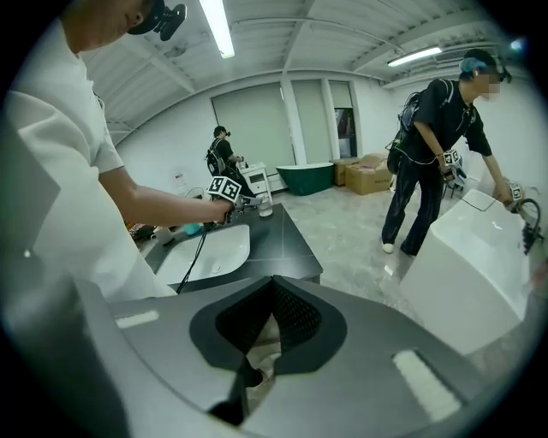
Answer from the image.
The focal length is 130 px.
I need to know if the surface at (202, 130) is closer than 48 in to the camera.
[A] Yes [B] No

B

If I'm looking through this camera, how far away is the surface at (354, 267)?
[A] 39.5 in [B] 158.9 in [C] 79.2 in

A

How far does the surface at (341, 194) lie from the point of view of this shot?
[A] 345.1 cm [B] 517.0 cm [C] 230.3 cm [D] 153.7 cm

C

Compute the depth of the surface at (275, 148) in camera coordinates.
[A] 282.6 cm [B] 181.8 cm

A

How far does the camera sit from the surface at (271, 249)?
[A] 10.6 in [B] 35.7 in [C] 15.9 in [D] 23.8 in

C

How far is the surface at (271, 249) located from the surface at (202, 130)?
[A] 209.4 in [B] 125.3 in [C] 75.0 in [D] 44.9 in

B

